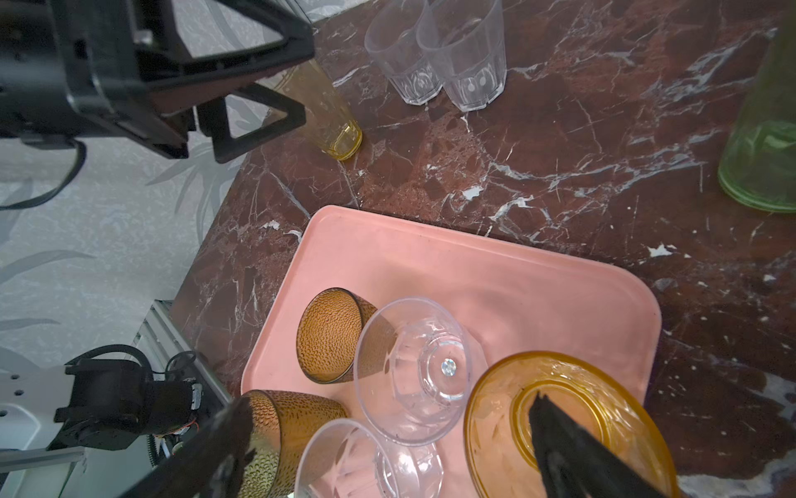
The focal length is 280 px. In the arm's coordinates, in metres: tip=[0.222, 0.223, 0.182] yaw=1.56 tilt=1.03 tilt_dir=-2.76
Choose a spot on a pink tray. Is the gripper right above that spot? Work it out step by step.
Pink tray: at (529, 298)
Going straight down, the gripper lands at: (460, 404)
Offset right in the picture ≈ 0.038 m
Offset up in the picture ≈ 0.073 m
Picture right, in the arm's axes = (cos(yaw), sin(yaw)) = (cos(1.56), sin(1.56)) = (0.011, 1.000)
Picture up, in the arm's axes = (-sin(yaw), cos(yaw)) = (-1.000, 0.011)
Move = offset right × picture right + offset up × picture up = 0.038 × (0.011, 1.000) + 0.073 × (-1.000, 0.011) = (-0.073, 0.039) m
Target = tip + move = (0.222, 0.223) + (-0.073, 0.039) = (0.149, 0.262) m
Distance to move = √((-0.073)² + 0.039²) = 0.083 m
Lined up (within 0.02 m)? 0.083 ≥ 0.02, so no
